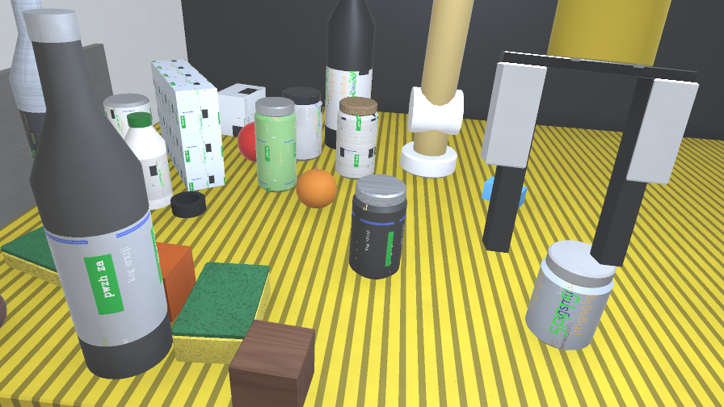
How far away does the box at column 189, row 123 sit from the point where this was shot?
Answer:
0.684m
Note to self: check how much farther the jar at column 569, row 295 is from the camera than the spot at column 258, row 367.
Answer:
0.079m
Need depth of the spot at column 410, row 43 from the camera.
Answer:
1.076m
